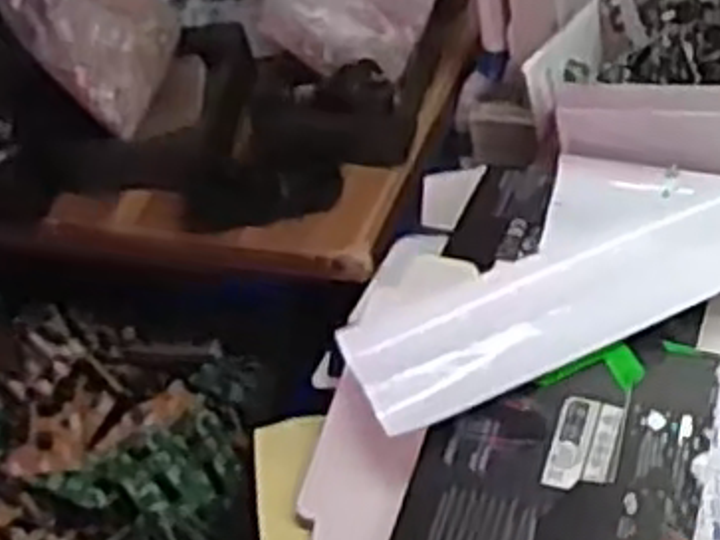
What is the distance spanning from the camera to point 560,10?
3.064 ft

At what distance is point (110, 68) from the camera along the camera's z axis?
3.245 ft

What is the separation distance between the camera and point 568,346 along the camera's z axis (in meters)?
0.716

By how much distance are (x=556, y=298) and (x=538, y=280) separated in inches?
0.76

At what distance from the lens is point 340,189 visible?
0.944 meters

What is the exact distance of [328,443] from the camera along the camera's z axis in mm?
750

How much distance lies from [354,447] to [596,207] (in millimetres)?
233

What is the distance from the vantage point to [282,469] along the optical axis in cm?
76.2

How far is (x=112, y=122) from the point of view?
39.38 inches

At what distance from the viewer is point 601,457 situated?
0.680 metres

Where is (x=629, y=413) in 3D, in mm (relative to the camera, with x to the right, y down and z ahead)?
(157, 84, 688)

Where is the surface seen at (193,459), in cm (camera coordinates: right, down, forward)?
(-11.5, 13.9, 91.2)

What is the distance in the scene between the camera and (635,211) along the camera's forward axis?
2.618 ft

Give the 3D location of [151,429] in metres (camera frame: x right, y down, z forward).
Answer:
(-0.147, 0.120, 0.939)
